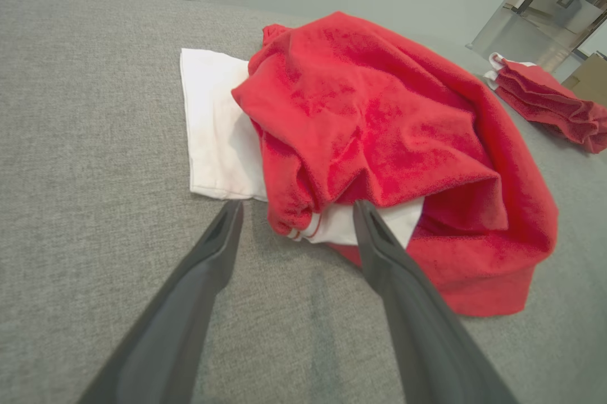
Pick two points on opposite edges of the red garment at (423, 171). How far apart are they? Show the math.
Real span ~ 17.0 cm
Opposite edges: (236, 88), (556, 230)
Span in the image = sqrt((556 - 236)**2 + (230 - 88)**2) = 350 px
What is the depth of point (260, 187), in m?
0.157
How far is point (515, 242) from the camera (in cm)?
13.3
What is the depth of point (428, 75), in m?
0.141
